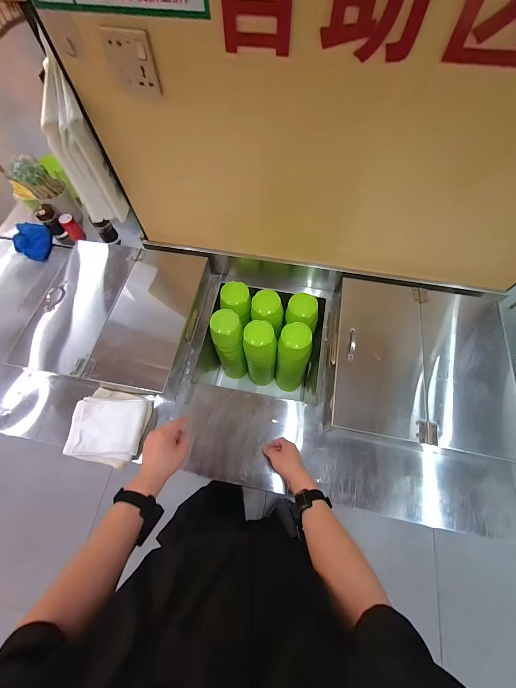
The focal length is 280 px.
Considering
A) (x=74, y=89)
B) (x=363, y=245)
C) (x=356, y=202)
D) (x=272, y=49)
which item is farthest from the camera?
(x=363, y=245)

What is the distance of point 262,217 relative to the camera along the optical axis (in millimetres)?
779

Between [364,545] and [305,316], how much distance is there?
125.6 centimetres

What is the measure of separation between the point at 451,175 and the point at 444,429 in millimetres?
1437

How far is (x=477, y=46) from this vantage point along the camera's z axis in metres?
0.399

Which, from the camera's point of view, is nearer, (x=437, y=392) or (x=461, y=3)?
(x=461, y=3)

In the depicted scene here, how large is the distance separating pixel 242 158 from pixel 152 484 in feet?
2.398

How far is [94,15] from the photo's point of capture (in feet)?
1.467

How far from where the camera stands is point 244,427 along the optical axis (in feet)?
2.362

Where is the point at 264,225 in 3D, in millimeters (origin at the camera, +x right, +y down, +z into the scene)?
(19, -338, 792)

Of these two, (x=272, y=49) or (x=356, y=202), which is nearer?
(x=272, y=49)

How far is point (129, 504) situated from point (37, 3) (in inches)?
32.90

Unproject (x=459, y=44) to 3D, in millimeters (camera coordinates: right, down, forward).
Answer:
(292, -434, 402)

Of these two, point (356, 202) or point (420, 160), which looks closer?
point (420, 160)

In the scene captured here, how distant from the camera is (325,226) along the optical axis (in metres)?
0.777

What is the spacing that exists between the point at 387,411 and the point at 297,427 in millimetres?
539

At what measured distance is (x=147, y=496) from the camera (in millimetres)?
495

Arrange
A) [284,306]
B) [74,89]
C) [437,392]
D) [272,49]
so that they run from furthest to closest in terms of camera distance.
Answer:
[437,392] → [284,306] → [74,89] → [272,49]

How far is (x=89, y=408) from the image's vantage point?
0.710 meters

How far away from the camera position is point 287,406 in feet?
2.497

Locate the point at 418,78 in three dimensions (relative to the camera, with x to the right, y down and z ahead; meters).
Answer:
(0.256, -0.426, 0.445)

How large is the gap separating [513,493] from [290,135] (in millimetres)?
1006

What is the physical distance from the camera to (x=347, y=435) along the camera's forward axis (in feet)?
2.417
